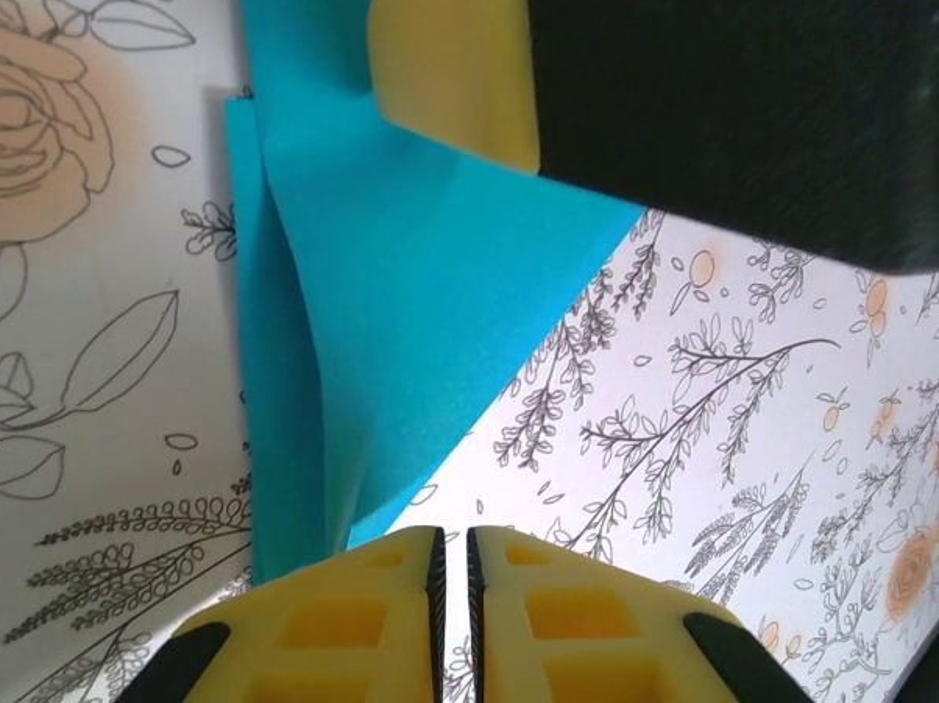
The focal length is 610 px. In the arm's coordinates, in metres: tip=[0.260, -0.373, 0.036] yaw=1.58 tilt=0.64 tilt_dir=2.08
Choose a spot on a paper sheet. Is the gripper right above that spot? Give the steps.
Paper sheet: pixel (94, 480)
Spot straight below the gripper: (398, 506)
Error right in the picture ~ -0.046 m
Error up in the picture ~ 0.015 m
Picture right, in the arm's axes = (cos(yaw), sin(yaw)) = (cos(1.58), sin(1.58)) = (-0.009, 1.000)
Picture up, in the arm's axes = (-sin(yaw), cos(yaw)) = (-1.000, -0.009)
Move = error right * picture right + error up * picture up = -0.046 * (-0.009, 1.000) + 0.015 * (-1.000, -0.009) = (-0.015, -0.046) m
Goal = tip + move = (0.260, -0.373) + (-0.015, -0.046) = (0.245, -0.419) m
Distance to move = sqrt((-0.015)**2 + (-0.046)**2) = 0.048 m
Lined up (within 0.02 m)? 0.048 >= 0.02, so no
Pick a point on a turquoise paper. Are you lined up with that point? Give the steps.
Turquoise paper: pixel (442, 259)
Spot straight below the gripper: (398, 506)
Error right in the picture ~ 0.007 m
Error up in the picture ~ 0.044 m
Picture right, in the arm's axes = (cos(yaw), sin(yaw)) = (cos(1.58), sin(1.58)) = (-0.009, 1.000)
Picture up, in the arm's axes = (-sin(yaw), cos(yaw)) = (-1.000, -0.009)
Move = error right * picture right + error up * picture up = 0.007 * (-0.009, 1.000) + 0.044 * (-1.000, -0.009) = (-0.044, 0.007) m
Goal = tip + move = (0.260, -0.373) + (-0.044, 0.007) = (0.216, -0.366) m
Distance to move = sqrt((-0.044)**2 + 0.007**2) = 0.045 m
Lined up (within 0.02 m)? 0.045 >= 0.02, so no
